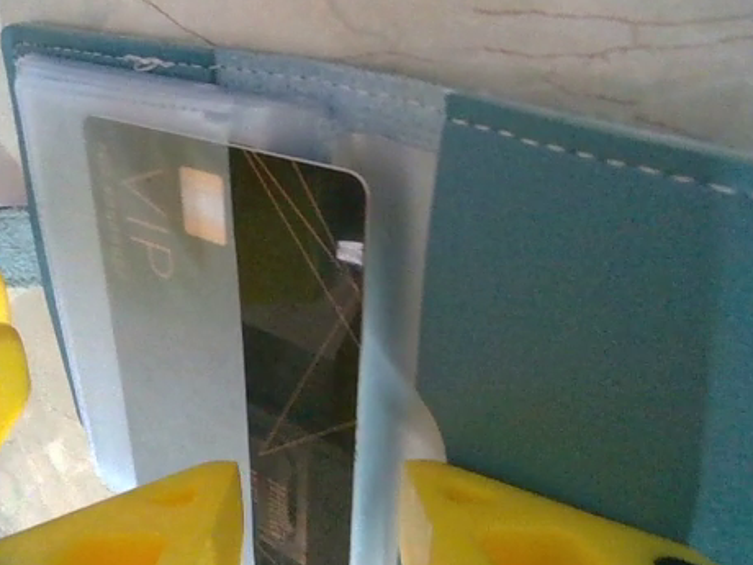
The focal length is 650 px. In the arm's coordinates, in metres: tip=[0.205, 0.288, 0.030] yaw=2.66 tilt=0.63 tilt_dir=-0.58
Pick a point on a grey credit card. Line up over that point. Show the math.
Grey credit card: at (234, 244)
Spot straight below the gripper: (341, 470)
Gap right in the image ≈ -0.017 m
Gap up in the image ≈ 0.033 m
Image right, in the arm's axes = (cos(yaw), sin(yaw)) = (cos(2.66), sin(2.66)) = (-0.886, 0.463)
Image up, in the arm's axes = (-sin(yaw), cos(yaw)) = (-0.463, -0.886)
Move = gap right * image right + gap up * image up = -0.017 * (-0.886, 0.463) + 0.033 * (-0.463, -0.886) = (0.000, -0.037) m
Goal = tip + move = (0.205, 0.288) + (0.000, -0.037) = (0.205, 0.251) m
Length of the move = sqrt(0.000^2 + (-0.037)^2) = 0.037 m
Lined up before the move (within 0.02 m)? 0.037 >= 0.02, so no
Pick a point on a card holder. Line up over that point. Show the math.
Card holder: at (604, 302)
Spot straight below the gripper: (341, 470)
Gap right in the image ≈ 0.032 m
Gap up in the image ≈ 0.037 m
Image right, in the arm's axes = (cos(yaw), sin(yaw)) = (cos(2.66), sin(2.66)) = (-0.886, 0.463)
Image up, in the arm's axes = (-sin(yaw), cos(yaw)) = (-0.463, -0.886)
Move = gap right * image right + gap up * image up = 0.032 * (-0.886, 0.463) + 0.037 * (-0.463, -0.886) = (-0.045, -0.018) m
Goal = tip + move = (0.205, 0.288) + (-0.045, -0.018) = (0.160, 0.270) m
Length of the move = sqrt((-0.045)^2 + (-0.018)^2) = 0.048 m
Lined up before the move (within 0.02 m)? 0.048 >= 0.02, so no
